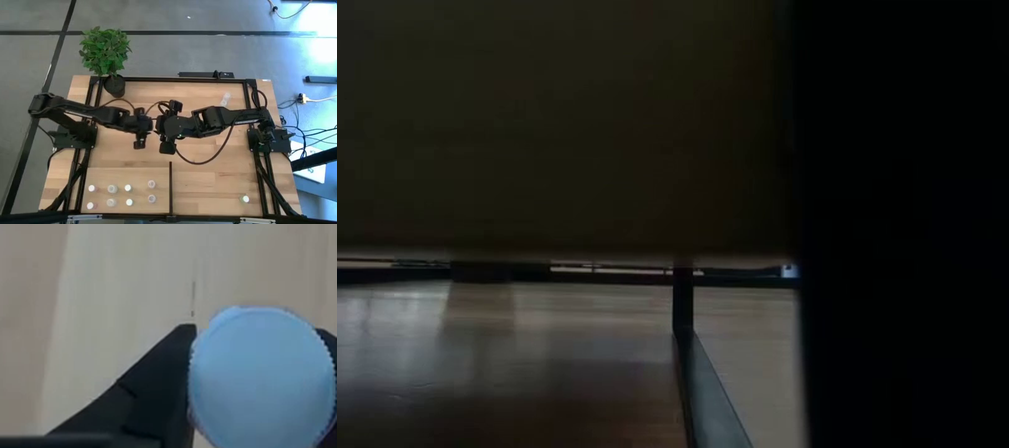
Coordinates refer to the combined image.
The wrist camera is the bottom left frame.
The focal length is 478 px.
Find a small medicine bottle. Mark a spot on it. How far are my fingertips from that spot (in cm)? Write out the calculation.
Where the fingertips would meet: pixel (257, 351), depth ≈ 11.0 cm
Small medicine bottle: pixel (262, 385), depth ≈ 8.1 cm
Forward = object depth - fingertip depth = 8.1 - 11.0 = -2.9 cm
Right of the fingertips ≈ -0.2 cm
Down from the fingertips ≈ 0.1 cm
Total distance = √(forward² + right² + down²) = √((-2.9)² + (-0.2)² + 0.1²) = 2.9 cm
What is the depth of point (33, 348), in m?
0.254
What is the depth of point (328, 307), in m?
0.237
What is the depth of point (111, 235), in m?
0.261
